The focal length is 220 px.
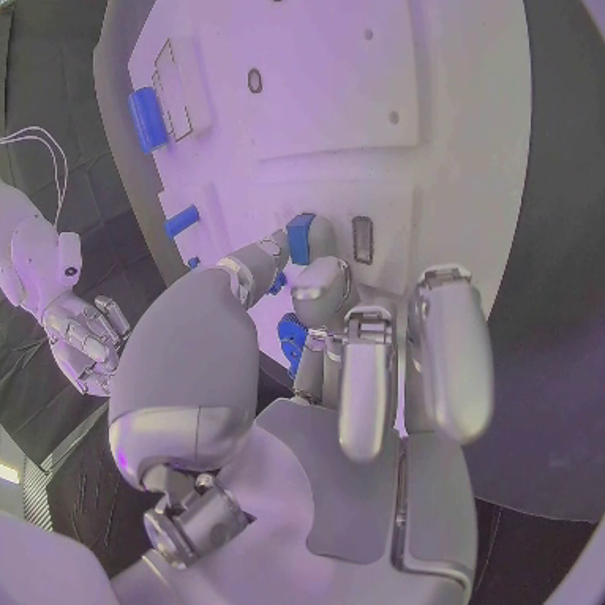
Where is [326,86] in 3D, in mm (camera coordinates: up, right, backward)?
(83, 13, -81)

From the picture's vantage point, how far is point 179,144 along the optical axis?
7.31 inches

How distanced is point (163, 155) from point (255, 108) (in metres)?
0.202

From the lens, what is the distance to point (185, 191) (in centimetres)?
20.7

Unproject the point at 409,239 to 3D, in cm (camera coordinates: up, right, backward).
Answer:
(2.6, 5.7, -10.2)

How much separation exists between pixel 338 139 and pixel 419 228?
56 mm

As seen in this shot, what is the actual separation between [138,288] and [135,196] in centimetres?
78.8

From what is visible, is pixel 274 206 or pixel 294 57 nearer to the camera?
pixel 294 57

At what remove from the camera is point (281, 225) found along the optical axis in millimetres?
152

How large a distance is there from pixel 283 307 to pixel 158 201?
0.300 metres

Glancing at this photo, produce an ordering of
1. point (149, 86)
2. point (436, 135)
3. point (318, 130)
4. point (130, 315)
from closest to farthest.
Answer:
point (436, 135), point (318, 130), point (149, 86), point (130, 315)

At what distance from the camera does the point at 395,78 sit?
0.064 meters

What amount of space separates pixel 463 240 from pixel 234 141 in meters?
0.162

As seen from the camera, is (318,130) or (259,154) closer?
(318,130)

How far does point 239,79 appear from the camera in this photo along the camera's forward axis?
10.4 cm

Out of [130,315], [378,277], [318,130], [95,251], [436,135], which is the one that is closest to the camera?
[436,135]

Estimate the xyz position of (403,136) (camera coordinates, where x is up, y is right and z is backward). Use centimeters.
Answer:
(5.7, 4.6, -7.6)

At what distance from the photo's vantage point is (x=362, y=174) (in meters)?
0.103

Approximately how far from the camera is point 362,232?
0.115 m

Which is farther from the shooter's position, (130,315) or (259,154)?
(130,315)

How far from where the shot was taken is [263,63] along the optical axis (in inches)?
3.53

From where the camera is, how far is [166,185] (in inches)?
10.07
